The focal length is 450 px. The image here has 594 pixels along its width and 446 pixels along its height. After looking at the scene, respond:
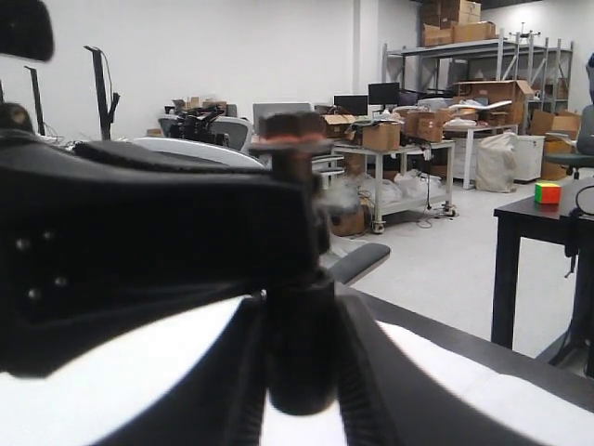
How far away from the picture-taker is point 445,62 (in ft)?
21.255

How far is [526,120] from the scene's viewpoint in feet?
17.795

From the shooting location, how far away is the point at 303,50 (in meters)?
5.566

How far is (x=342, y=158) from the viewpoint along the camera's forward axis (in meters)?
3.578

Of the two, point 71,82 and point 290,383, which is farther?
point 71,82

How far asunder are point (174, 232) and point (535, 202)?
1.550m

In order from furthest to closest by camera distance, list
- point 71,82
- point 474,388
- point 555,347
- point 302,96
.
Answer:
point 302,96 > point 71,82 > point 555,347 > point 474,388

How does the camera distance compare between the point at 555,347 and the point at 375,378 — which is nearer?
the point at 375,378

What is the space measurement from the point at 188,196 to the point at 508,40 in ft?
21.715

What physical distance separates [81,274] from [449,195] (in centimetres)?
408.9

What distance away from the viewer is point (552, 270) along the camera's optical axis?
2731 millimetres

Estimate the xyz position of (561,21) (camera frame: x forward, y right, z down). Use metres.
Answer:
(5.830, 3.366, -2.281)

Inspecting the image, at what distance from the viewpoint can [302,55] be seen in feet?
18.235

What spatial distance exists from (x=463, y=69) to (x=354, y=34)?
166.4 cm

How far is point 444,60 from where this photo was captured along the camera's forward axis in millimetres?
6482

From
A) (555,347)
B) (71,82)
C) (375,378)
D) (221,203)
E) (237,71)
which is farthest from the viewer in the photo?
(237,71)

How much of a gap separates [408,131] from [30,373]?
150.74 inches

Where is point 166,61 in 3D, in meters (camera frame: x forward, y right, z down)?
(4.625, -1.322, -1.410)

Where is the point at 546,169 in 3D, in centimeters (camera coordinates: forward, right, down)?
(510.2, 276.8, -35.4)

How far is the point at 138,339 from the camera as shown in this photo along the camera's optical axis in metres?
0.645

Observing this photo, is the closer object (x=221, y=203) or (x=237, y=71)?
(x=221, y=203)

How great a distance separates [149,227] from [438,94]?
603.2 cm

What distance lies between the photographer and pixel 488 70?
6.169m
